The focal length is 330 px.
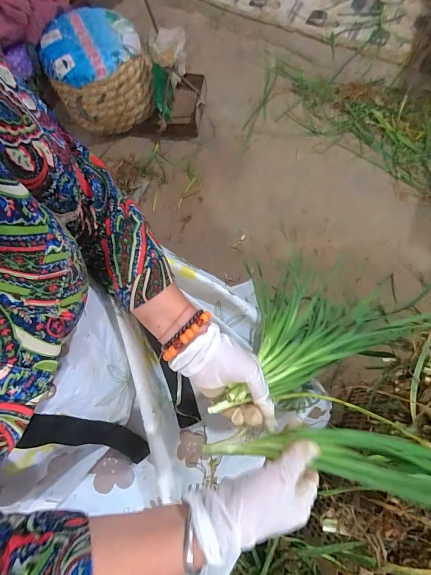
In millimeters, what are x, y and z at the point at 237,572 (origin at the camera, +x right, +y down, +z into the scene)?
(44, 595, 705)

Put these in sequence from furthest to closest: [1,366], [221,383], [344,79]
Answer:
[344,79], [221,383], [1,366]

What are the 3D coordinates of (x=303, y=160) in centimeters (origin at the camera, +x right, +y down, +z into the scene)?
(30.1, -43.8, 115.6)

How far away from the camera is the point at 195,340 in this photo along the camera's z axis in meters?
0.339

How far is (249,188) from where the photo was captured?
1.118m

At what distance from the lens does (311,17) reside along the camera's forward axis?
1.435m

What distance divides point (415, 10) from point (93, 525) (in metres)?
2.099

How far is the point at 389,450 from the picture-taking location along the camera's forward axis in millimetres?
349

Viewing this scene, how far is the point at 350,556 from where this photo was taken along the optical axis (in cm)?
43.4

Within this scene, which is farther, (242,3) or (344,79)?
(242,3)

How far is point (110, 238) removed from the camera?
33.1 centimetres

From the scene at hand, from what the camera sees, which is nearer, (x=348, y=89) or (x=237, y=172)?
(x=237, y=172)

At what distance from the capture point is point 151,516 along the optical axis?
29.5 cm

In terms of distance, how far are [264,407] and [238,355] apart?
6.9 cm

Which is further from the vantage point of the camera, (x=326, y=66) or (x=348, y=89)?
(x=326, y=66)

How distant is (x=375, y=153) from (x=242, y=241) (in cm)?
57.4

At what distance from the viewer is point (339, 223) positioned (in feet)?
3.458

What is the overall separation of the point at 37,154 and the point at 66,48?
102.9 centimetres

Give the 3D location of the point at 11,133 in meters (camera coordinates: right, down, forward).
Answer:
(-0.125, -0.094, 0.201)

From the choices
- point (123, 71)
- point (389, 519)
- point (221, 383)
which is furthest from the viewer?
point (123, 71)

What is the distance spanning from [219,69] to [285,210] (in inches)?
30.67

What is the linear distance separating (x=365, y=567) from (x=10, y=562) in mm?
398

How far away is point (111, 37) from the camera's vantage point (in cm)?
98.9
